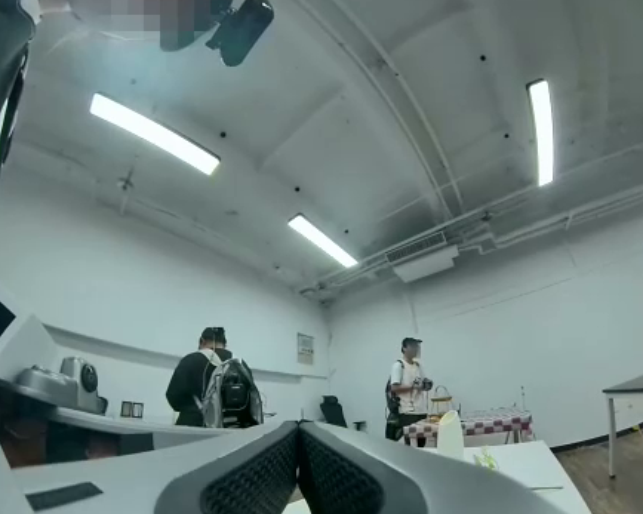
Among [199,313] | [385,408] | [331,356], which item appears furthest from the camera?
[331,356]

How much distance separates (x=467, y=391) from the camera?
2.48 meters

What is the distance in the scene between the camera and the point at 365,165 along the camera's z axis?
266.2 centimetres

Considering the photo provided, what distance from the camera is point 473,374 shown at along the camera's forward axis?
8.376ft

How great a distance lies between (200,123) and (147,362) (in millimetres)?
2591

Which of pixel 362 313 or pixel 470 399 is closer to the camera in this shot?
pixel 470 399

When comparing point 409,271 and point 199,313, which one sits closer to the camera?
point 199,313

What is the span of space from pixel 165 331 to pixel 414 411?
3032mm

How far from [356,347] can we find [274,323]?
1606mm

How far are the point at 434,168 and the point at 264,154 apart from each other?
81.18 inches

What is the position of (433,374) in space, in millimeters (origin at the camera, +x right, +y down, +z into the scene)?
(1734, 1679, 2897)

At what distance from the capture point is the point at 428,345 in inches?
123.50

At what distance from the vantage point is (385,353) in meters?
3.51

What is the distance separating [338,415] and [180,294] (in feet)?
10.39

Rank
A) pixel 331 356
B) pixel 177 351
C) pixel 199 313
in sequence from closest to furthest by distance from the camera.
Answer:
pixel 177 351 → pixel 199 313 → pixel 331 356

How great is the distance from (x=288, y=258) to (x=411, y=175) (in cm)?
221.3

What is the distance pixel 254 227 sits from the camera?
122.97 inches

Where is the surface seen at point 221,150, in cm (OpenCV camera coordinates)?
(-103.7, -118.6, 224.6)

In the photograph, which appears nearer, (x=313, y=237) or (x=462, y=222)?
(x=313, y=237)

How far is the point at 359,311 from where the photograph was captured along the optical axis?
164.87 inches

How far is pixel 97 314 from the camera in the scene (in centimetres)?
160.6

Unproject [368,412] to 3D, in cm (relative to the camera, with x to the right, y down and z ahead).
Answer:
(85.0, 257.2, 315.8)

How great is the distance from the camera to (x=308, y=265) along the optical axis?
397.9 centimetres
